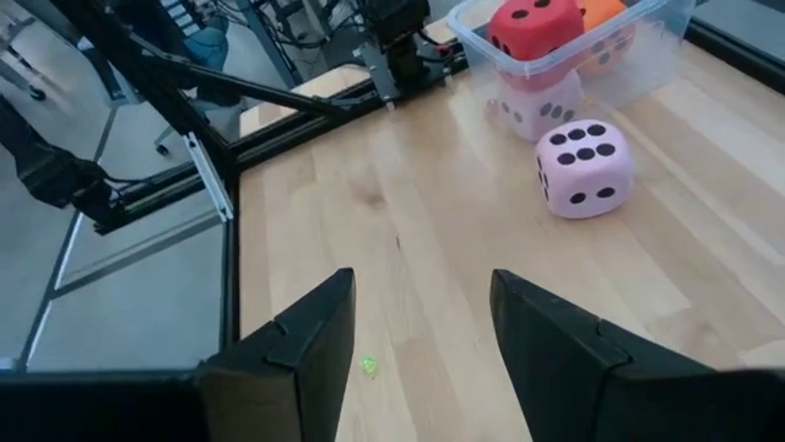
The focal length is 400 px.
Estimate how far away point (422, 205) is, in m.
0.535
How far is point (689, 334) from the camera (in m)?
0.348
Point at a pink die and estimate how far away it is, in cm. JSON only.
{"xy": [584, 160], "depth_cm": 39.8}
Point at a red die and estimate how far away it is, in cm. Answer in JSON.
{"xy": [535, 25], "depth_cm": 41.2}
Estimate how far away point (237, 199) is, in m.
0.680
